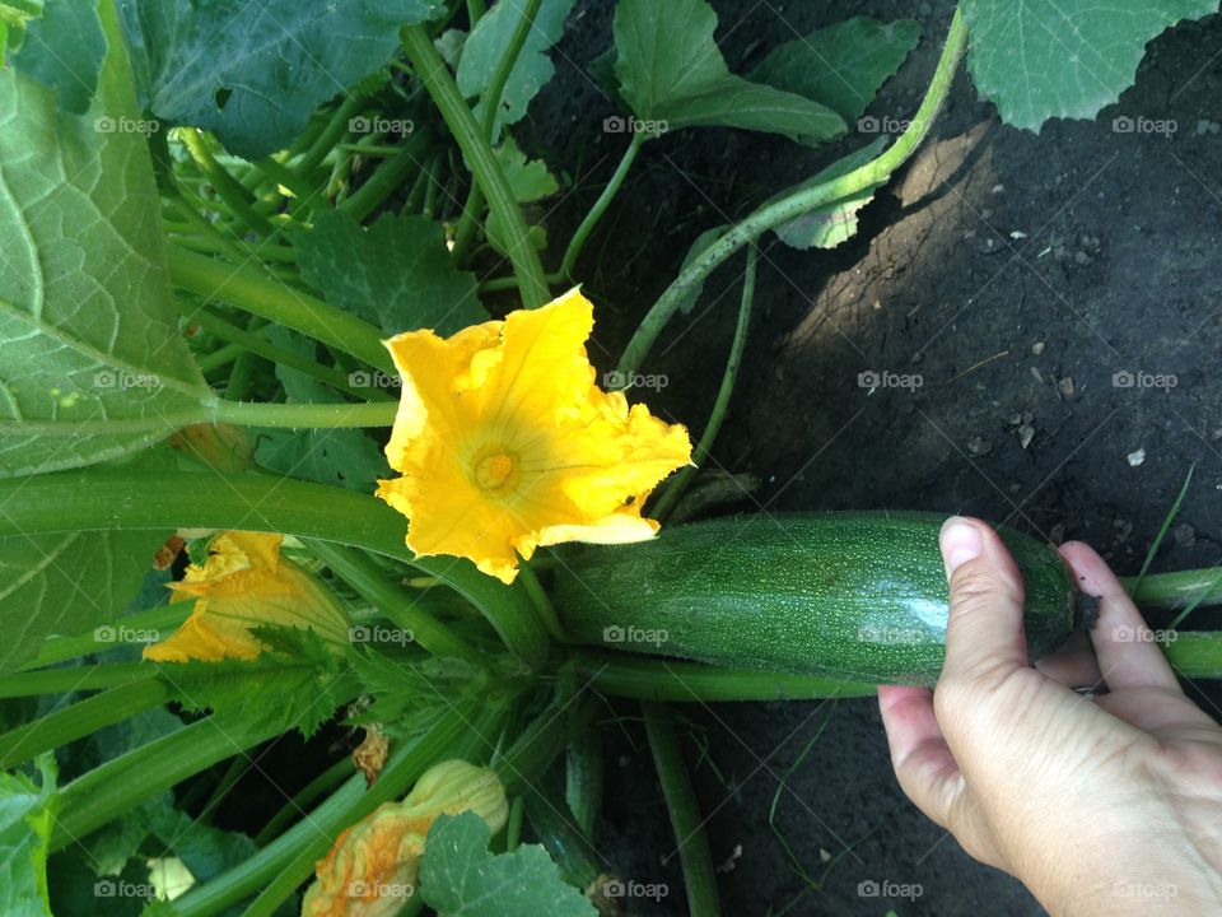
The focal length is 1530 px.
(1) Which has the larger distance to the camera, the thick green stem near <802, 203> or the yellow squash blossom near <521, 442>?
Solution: The thick green stem.
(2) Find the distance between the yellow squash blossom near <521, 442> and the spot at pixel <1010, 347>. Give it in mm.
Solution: Roughly 245 mm.
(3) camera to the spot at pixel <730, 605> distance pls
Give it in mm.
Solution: Roughly 642 mm.
